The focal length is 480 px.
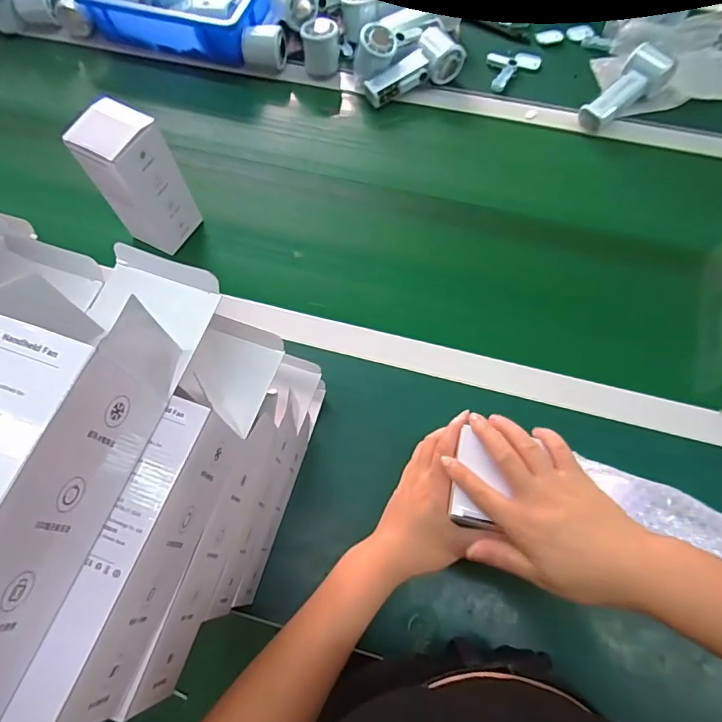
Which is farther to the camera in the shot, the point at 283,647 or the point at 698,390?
the point at 698,390

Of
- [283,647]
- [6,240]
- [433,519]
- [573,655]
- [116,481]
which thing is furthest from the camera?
[573,655]

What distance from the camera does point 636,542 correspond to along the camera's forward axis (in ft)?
0.974

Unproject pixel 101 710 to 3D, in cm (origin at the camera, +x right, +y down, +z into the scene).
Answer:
(-13.1, 17.6, 24.0)

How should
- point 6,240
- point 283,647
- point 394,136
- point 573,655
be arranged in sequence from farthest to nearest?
point 394,136
point 573,655
point 283,647
point 6,240

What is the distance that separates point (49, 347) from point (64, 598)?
120mm

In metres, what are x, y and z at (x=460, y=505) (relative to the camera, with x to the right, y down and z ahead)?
(0.073, 0.107, 0.354)

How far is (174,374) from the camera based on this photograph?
26.3 cm

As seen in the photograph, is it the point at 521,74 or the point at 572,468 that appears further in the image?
the point at 521,74

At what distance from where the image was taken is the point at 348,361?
57.7cm

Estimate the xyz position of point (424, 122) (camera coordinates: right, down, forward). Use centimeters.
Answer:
(10.1, -37.6, 75.2)

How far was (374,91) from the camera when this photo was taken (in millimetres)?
742

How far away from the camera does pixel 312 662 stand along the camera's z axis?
327 mm

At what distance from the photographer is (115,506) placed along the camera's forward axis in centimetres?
23.9

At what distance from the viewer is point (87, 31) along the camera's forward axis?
844mm

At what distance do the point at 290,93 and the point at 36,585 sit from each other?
0.871 meters

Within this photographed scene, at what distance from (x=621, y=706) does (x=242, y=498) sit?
41.6 centimetres

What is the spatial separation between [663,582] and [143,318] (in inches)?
12.88

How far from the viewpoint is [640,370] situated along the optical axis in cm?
67.0

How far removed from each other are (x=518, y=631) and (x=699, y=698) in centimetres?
16.6

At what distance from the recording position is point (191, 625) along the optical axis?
323 mm

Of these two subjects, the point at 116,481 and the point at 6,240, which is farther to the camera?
the point at 6,240

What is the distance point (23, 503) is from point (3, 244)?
19.5 centimetres
